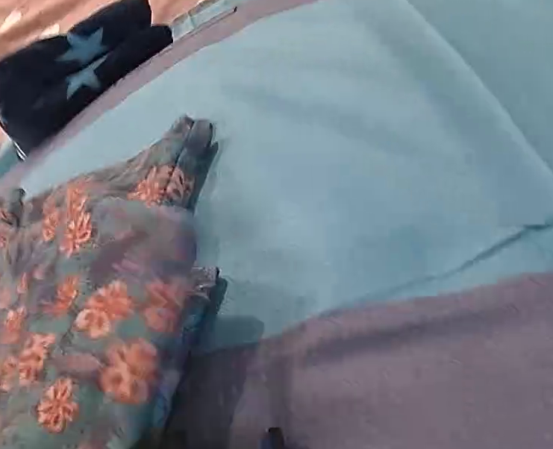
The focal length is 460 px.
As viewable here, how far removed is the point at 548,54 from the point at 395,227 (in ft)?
0.448

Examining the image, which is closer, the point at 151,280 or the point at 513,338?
the point at 513,338

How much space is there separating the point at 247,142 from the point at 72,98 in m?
0.302

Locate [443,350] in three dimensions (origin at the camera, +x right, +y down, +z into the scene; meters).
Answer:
(0.043, 0.030, 0.108)

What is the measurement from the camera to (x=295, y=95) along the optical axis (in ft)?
0.715

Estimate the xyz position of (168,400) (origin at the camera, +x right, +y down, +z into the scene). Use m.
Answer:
(-0.031, 0.050, 0.121)

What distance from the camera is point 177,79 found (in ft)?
1.021

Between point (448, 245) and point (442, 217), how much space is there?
0.037 feet

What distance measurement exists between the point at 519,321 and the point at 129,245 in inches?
4.64

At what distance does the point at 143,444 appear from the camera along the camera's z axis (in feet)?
0.356

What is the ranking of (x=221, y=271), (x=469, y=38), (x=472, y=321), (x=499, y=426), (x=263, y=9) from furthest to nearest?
1. (x=263, y=9)
2. (x=469, y=38)
3. (x=221, y=271)
4. (x=472, y=321)
5. (x=499, y=426)

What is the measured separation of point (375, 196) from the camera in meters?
0.153

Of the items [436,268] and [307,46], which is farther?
[307,46]

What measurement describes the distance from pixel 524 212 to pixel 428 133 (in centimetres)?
5.1

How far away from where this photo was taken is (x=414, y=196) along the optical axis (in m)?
0.146

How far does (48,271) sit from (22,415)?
0.062m

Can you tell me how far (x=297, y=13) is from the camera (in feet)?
0.973

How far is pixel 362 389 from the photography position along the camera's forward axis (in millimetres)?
110

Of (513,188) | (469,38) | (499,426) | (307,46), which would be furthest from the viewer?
(307,46)

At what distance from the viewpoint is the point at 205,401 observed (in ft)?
0.422

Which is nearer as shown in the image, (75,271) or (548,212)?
(548,212)

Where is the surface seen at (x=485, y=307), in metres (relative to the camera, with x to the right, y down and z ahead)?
(0.056, 0.019, 0.112)

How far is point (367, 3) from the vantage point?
0.271 m
